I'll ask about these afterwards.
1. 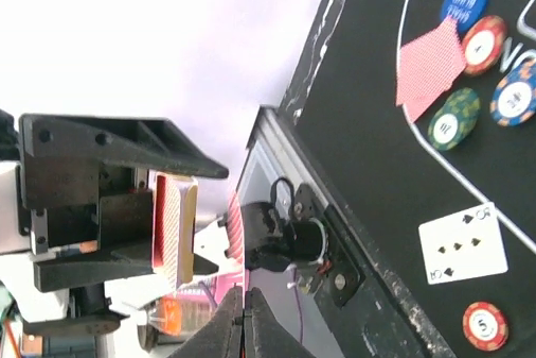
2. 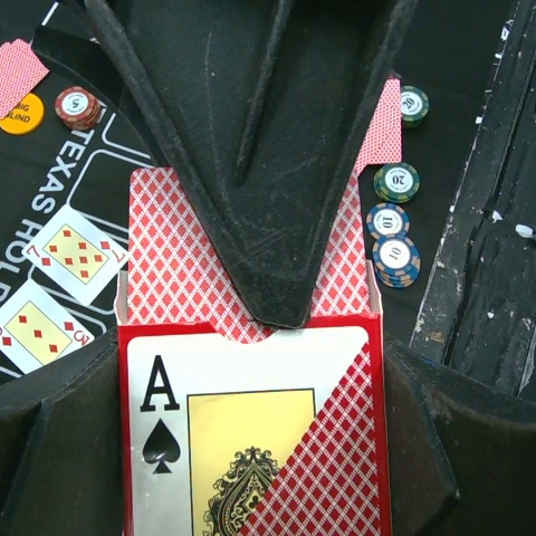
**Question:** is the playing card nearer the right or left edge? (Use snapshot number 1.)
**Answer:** Right.

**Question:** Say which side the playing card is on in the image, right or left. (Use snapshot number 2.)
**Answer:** Left.

